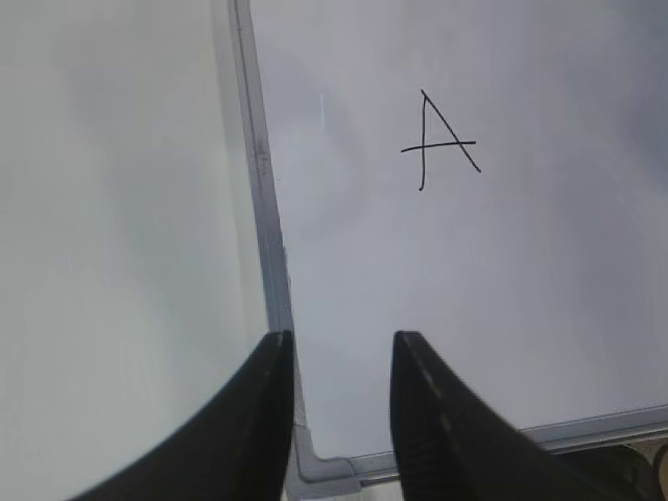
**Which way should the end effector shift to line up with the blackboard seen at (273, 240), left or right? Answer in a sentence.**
For the blackboard seen at (273, 240), it's left.

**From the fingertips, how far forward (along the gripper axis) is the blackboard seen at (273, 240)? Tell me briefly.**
Close to 24.8 cm.

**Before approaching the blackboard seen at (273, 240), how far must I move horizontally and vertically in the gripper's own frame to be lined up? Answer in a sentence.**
Move 5.0 cm left and 6.2 cm down.

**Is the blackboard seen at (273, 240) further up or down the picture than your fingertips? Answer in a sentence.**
In the picture, the blackboard seen at (273, 240) appears further up.

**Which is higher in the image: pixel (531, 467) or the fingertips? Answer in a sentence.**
In the image, the fingertips appear higher than pixel (531, 467).

